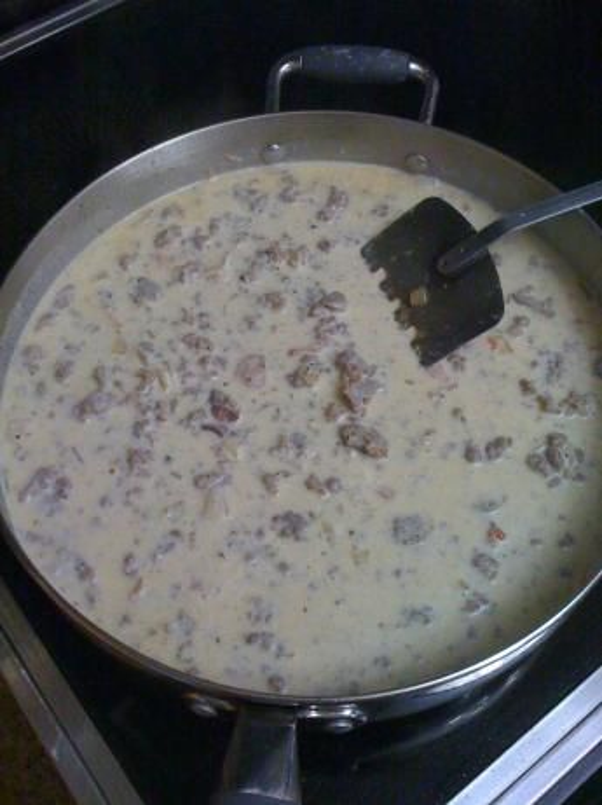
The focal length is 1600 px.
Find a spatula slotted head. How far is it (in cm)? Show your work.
Location: (442, 294)
Edges: (405, 213), (465, 343)
Size in pixels = √((465 - 405)² + (343 - 213)²) = 143 px
Actual size ≈ 8.0 cm
Depth = focal length × actual size / size in pixels = 1600 × 8.0 / 143 = 89.5 cm
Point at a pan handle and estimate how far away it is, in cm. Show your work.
Location: (353, 70)
Edges: (273, 67), (437, 77)
Size in pixels = √((437 - 273)² + (77 - 67)²) = 164 px
Actual size ≈ 9.5 cm
Depth = focal length × actual size / size in pixels = 1600 × 9.5 / 164 = 92.7 cm
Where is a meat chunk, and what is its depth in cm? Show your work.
Location: (557, 460)
Edges: (531, 453), (581, 467)
Size in pixels = √((581 - 531)² + (467 - 453)²) = 52 px
Actual size ≈ 2.8 cm
Depth = focal length × actual size / size in pixels = 1600 × 2.8 / 52 = 86.2 cm
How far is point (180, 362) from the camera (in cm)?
88.5
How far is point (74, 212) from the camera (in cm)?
91.5
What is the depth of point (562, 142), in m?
1.01
